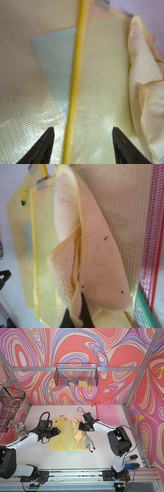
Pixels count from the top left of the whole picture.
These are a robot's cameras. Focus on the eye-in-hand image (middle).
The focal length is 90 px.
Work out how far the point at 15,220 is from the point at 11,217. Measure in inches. 1.2
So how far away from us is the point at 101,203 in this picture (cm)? 14.1
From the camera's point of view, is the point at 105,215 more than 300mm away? no
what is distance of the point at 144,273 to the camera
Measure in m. 0.122
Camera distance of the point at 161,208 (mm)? 107
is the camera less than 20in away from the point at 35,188 yes
